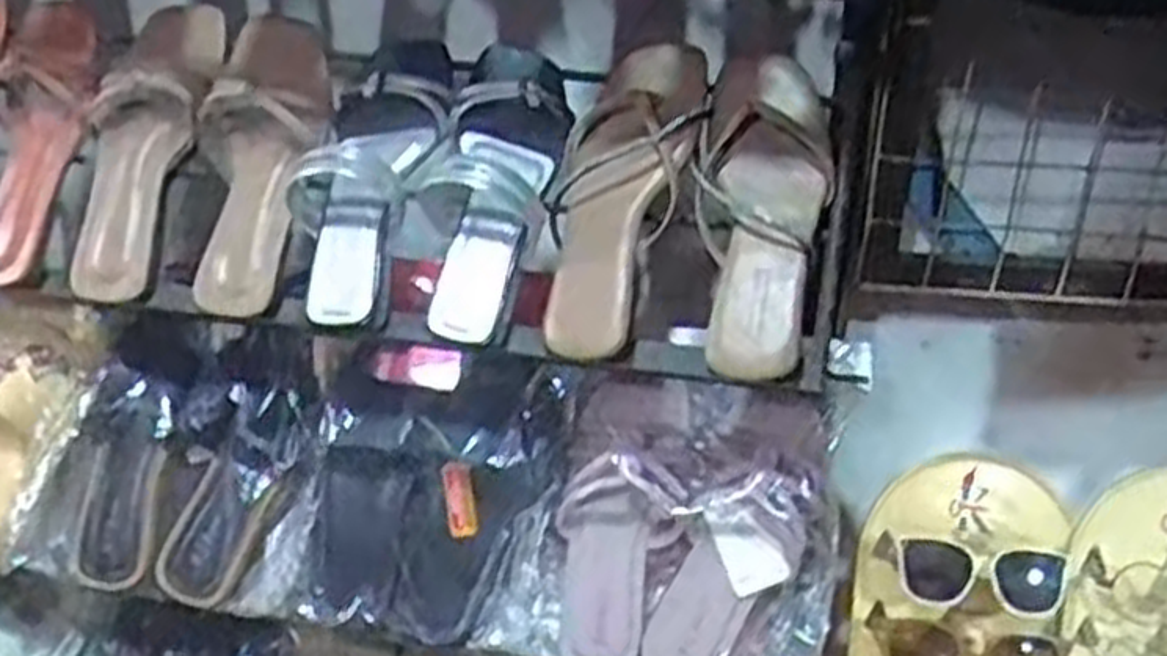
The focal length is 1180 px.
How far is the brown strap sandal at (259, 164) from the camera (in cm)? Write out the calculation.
Endpoints: (295, 19), (202, 310)
Physical size ≈ 23.2 cm
Size in pixels = √((295 - 202)² + (310 - 19)²) = 305 px
Depth = focal length × physical size / size in pixels = 1180 × 23.2 / 305 = 89.8 cm
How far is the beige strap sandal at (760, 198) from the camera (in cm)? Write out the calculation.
Endpoints: (791, 56), (728, 378)
Physical size ≈ 22.8 cm
Size in pixels = √((791 - 728)² + (378 - 56)²) = 328 px
Depth = focal length × physical size / size in pixels = 1180 × 22.8 / 328 = 82.0 cm
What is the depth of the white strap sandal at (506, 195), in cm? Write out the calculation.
Endpoints: (529, 50), (436, 336)
Physical size ≈ 21.5 cm
Size in pixels = √((529 - 436)² + (336 - 50)²) = 301 px
Depth = focal length × physical size / size in pixels = 1180 × 21.5 / 301 = 84.3 cm
